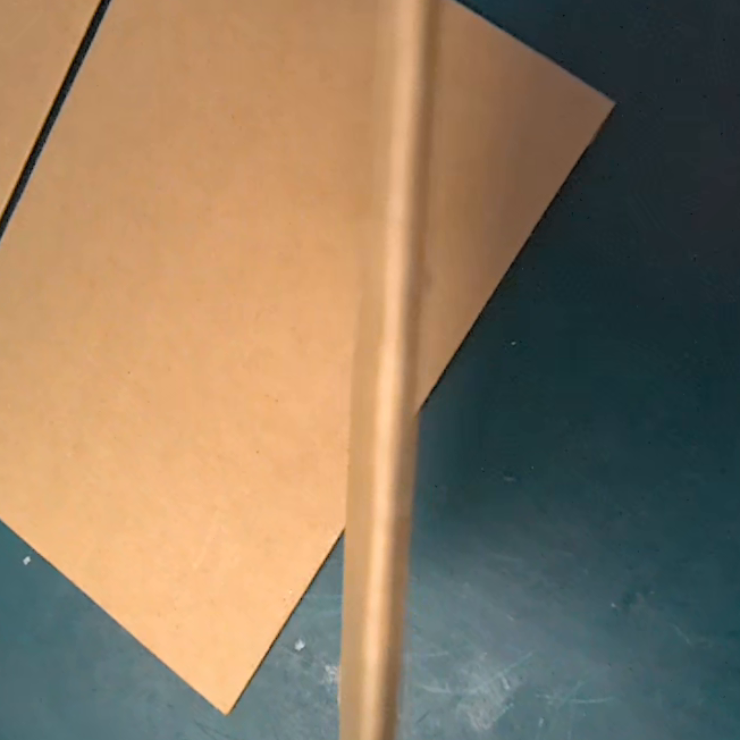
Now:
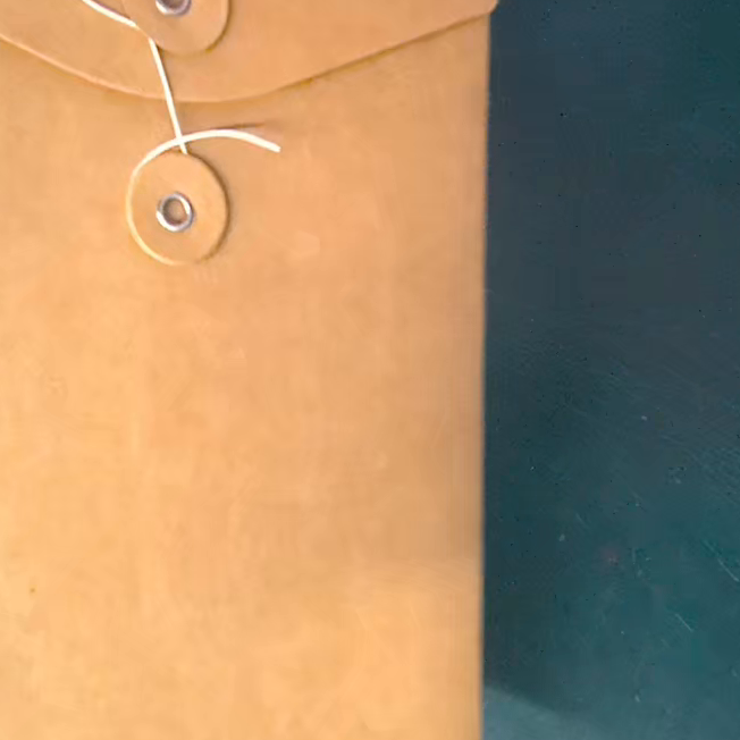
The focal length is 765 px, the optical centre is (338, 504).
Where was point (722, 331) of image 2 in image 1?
out of view
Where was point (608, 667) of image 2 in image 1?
out of view
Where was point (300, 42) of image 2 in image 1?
out of view
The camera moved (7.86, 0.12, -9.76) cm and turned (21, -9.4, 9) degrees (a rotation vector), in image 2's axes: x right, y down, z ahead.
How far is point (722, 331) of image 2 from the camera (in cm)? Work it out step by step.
Match in image 1: out of view, so can't triangulate
Estimated depth ~ 29.6 cm
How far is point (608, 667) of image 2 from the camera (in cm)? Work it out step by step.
Match in image 1: out of view, so can't triangulate
Estimated depth ~ 29.1 cm
